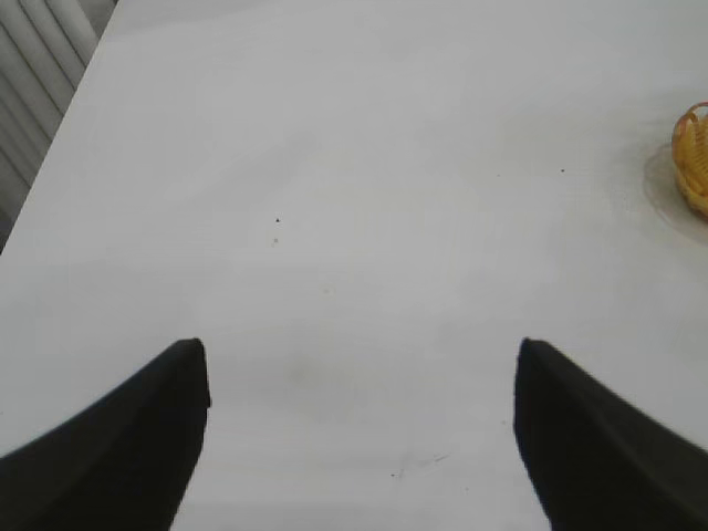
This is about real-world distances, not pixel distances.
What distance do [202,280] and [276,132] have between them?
0.511ft

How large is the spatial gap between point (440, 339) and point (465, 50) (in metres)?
0.312

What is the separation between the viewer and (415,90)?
521 millimetres

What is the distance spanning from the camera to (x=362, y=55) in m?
0.552

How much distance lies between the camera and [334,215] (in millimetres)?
438

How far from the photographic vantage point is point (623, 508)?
0.268 feet

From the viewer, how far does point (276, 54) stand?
557 millimetres

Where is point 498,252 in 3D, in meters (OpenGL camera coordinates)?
(0.099, -0.001, -0.415)

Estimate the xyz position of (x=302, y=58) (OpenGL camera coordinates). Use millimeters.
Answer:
(-57, 186, -552)

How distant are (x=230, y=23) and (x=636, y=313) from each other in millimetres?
468

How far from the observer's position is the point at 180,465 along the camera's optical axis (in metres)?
0.106

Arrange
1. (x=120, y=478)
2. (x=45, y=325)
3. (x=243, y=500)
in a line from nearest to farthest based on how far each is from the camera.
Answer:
1. (x=120, y=478)
2. (x=243, y=500)
3. (x=45, y=325)

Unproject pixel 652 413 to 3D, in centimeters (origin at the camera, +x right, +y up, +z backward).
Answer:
(17.3, -9.6, -34.2)

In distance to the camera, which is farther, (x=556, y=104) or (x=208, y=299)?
(x=556, y=104)

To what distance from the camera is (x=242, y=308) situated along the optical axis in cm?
39.3

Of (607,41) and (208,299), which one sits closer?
(208,299)

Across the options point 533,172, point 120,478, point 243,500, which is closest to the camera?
point 120,478

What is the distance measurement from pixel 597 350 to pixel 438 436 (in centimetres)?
11.9

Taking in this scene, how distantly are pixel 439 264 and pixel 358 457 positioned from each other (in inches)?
5.74

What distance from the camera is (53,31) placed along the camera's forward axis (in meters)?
0.669

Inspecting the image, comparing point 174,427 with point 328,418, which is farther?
point 328,418

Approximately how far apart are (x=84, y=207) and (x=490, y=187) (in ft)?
1.046

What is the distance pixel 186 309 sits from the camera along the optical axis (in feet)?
1.290
